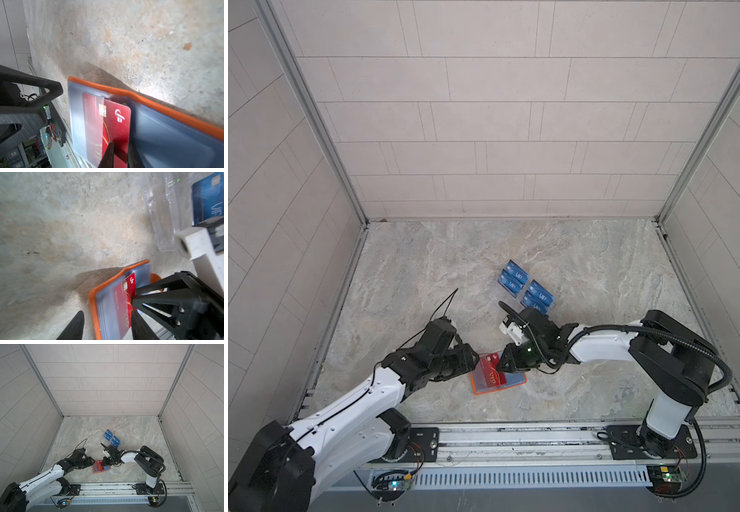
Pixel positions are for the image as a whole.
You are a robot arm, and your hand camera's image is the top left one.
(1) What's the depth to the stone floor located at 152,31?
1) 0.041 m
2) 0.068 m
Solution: 2)
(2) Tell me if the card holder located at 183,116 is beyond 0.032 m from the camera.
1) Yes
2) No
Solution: 1)
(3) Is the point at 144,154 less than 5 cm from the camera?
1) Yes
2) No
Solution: 2)
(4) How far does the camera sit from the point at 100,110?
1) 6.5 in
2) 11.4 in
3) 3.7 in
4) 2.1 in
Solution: 3)
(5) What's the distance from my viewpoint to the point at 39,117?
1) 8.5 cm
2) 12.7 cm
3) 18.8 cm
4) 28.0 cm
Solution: 1)
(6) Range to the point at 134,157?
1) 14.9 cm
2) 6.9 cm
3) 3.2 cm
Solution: 2)
